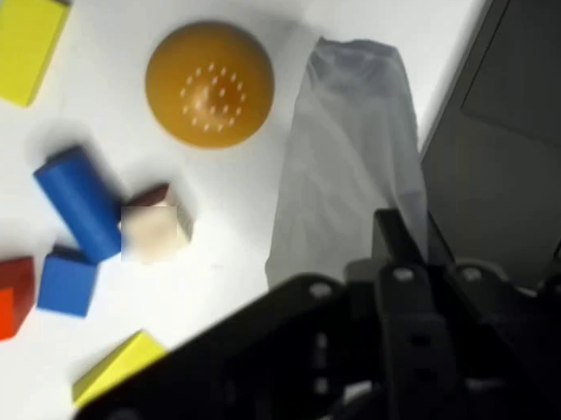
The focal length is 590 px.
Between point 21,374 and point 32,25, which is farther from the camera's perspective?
point 21,374

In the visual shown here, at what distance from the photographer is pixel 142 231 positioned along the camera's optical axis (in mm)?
330

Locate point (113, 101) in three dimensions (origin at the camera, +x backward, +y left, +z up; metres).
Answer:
(-0.329, 0.093, 0.061)

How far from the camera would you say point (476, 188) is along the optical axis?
362 millimetres

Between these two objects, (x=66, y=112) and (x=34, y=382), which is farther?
(x=34, y=382)

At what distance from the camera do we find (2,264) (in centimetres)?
35.4

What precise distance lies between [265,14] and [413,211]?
196 mm

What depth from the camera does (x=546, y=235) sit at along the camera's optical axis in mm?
376

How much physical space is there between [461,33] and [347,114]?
0.196m

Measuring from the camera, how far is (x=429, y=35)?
32.9cm

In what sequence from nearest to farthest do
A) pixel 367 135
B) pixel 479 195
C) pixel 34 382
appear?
pixel 367 135 → pixel 479 195 → pixel 34 382

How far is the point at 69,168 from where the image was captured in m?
0.320

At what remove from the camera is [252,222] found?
0.365 m

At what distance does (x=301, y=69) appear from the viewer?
331mm

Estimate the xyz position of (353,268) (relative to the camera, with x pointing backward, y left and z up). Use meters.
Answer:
(-0.145, -0.018, -0.014)

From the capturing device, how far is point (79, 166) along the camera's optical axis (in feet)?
1.062

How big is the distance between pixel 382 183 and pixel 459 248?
231mm

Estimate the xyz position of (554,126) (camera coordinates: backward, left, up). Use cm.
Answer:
(-35.0, -16.4, 5.0)

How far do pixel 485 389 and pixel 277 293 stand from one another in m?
0.043

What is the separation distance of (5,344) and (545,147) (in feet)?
1.172

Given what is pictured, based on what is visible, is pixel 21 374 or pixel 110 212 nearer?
pixel 110 212

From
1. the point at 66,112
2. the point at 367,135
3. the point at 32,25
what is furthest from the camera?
the point at 66,112

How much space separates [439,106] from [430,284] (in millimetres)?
239
